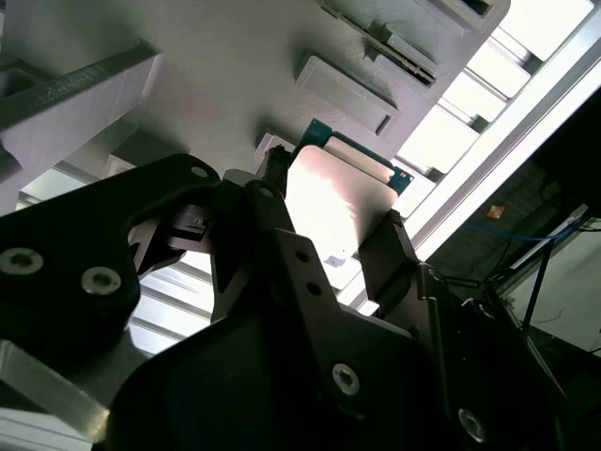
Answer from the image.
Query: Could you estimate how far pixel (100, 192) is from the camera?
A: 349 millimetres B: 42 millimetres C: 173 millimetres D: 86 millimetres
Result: D
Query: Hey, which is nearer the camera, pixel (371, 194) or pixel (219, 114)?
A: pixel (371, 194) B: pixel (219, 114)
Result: A
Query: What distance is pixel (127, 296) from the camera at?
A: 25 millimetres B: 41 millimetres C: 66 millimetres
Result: C
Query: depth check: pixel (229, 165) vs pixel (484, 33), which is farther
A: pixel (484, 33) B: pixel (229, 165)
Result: B
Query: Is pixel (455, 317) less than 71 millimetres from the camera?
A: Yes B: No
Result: B
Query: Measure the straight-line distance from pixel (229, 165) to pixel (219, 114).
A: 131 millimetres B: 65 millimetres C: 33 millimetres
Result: C
